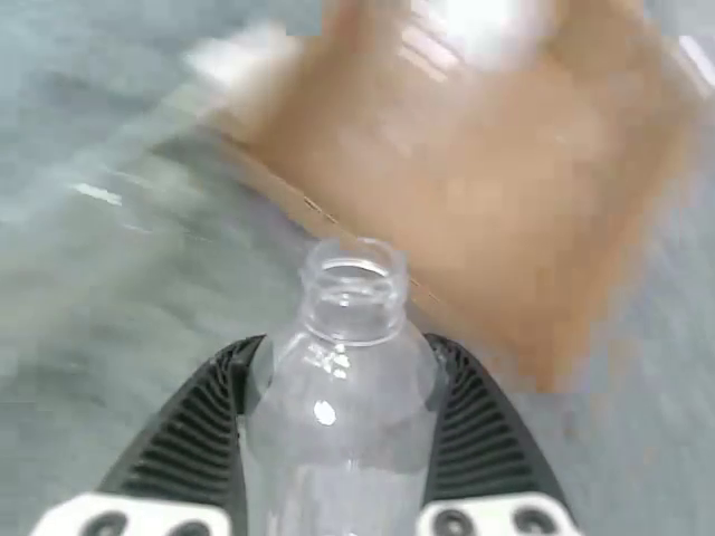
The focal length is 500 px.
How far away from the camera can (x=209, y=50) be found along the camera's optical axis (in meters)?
0.23

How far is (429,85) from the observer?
27.0cm

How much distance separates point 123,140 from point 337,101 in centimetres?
10.2

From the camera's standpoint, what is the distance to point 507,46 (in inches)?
10.99

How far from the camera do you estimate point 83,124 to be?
0.725 ft

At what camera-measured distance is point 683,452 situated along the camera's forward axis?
268mm

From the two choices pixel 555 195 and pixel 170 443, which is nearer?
pixel 170 443

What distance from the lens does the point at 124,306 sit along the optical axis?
221 mm

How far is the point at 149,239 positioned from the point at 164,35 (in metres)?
0.09

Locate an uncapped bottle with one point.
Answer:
[349, 446]

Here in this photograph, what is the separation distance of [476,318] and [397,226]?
6.5 cm

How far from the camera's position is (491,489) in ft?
0.27

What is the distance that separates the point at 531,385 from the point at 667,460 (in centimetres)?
8.4

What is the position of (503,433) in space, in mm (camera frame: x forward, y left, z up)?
(95, -25, -31)

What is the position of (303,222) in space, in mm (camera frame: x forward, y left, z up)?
(238, 30, 22)

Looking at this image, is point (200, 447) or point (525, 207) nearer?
point (200, 447)

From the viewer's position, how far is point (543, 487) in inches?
3.26
